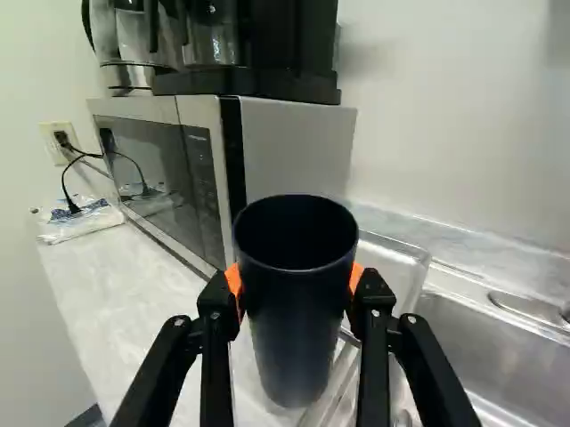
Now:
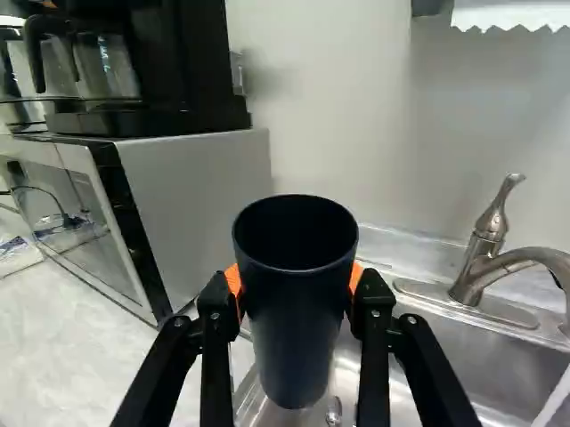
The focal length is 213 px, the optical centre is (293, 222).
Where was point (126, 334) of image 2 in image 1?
hidden
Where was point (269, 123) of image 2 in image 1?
[356, 103]
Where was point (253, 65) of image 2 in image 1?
[346, 41]
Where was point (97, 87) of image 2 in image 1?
[201, 53]
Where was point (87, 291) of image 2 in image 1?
[166, 256]
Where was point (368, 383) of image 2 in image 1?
on the gripper
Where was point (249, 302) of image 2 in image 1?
on the gripper
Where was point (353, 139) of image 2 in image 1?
[456, 124]
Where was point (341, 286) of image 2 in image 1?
on the gripper
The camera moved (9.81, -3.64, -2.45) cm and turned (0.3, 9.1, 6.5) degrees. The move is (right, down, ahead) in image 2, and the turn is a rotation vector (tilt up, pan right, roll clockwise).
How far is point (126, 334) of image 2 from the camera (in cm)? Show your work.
Match in image 1: hidden, so can't triangulate
Estimated depth ~ 38.4 cm
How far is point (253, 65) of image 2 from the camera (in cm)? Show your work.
Match in image 1: (346, 41)
Lens distortion: small
Corrected for the turn = (346, 41) rotated by (-0.3, -9.1, -6.5) degrees = (291, 43)
Disparity in x = 291 - 253 = 38 px
Pixels from centre = 291 - 293 = -2 px
Depth = (focal length * move right - pixels from centre * move ahead) / disparity = (213 * 9.81 - (-2) * (-2.45)) / 38 = (2089.53 - 4.9) / 38 = 2084.63 / 38 = 54.9 cm
